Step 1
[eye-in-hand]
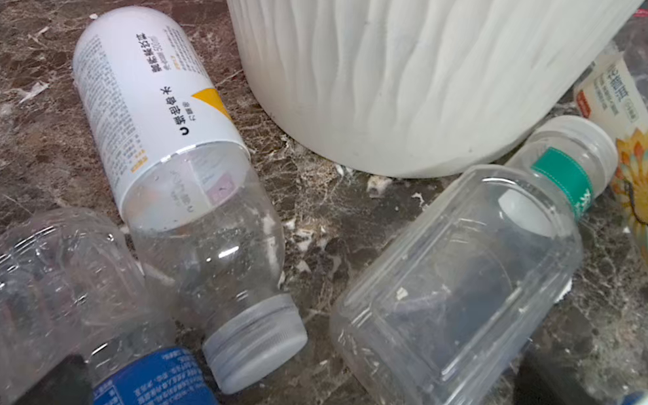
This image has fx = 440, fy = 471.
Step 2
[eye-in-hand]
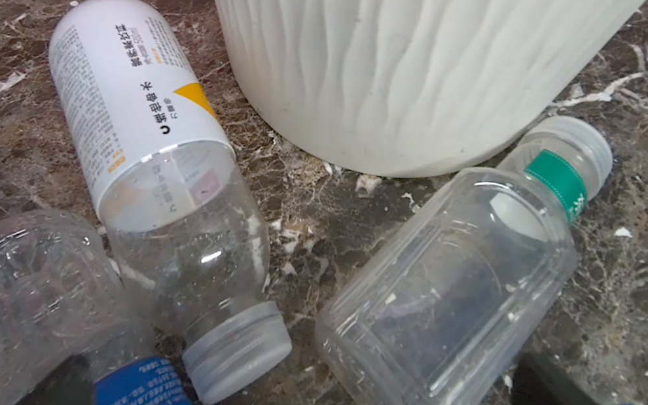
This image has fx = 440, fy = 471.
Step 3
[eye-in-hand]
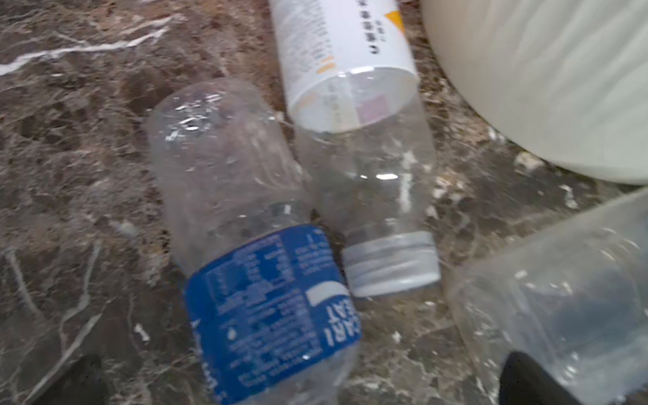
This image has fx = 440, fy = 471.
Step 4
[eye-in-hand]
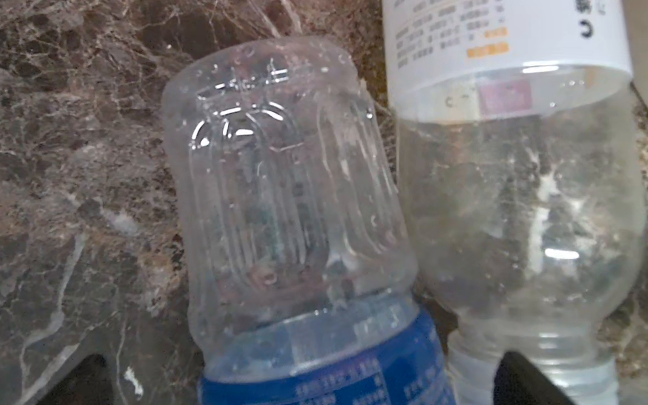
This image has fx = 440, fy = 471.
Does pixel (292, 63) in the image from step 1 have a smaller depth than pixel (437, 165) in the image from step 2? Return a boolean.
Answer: True
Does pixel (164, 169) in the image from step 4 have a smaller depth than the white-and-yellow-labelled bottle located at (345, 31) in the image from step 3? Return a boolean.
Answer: True
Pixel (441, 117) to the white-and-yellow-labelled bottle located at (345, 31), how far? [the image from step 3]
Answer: 3.7 inches
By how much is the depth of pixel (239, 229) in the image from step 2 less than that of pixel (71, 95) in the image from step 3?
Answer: 2.5 inches
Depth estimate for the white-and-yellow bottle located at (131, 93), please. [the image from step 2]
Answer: 7.3 inches
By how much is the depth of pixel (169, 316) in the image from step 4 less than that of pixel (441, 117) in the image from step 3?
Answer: 4.0 inches
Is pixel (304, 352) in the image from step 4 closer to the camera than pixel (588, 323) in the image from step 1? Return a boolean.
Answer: True
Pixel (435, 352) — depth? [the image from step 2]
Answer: 6.5 inches
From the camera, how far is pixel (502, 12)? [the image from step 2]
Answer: 5.5 inches
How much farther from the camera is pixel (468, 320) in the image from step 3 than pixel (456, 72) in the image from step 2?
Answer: 2.1 inches
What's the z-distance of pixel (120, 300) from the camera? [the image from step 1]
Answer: 6.9 inches
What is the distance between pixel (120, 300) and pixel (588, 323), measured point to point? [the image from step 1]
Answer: 8.5 inches
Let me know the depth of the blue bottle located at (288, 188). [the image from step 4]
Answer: 4.2 inches
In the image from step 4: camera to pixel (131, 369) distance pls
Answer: 6.2 inches
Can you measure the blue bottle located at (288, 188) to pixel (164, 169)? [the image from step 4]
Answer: 3.0 inches
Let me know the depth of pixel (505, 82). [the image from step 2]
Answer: 7.1 inches
